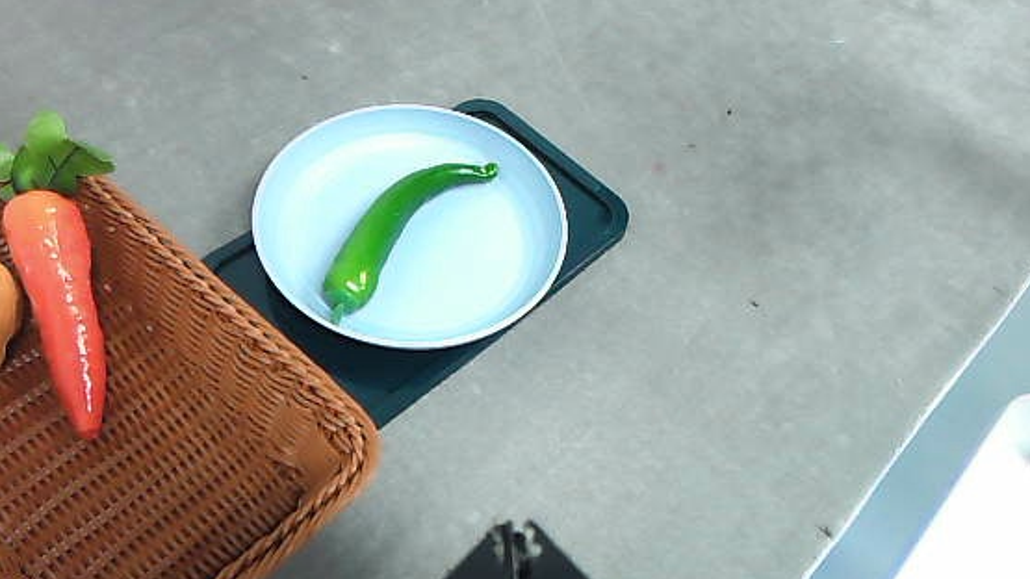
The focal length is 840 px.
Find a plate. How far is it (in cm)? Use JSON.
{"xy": [476, 258], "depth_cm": 55.7}
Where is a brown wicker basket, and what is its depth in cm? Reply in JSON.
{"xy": [77, 563], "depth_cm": 42.3}
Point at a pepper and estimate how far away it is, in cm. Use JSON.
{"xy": [351, 277], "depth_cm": 50.5}
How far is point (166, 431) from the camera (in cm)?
46.5
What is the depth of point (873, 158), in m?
0.649
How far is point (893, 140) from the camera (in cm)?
66.3
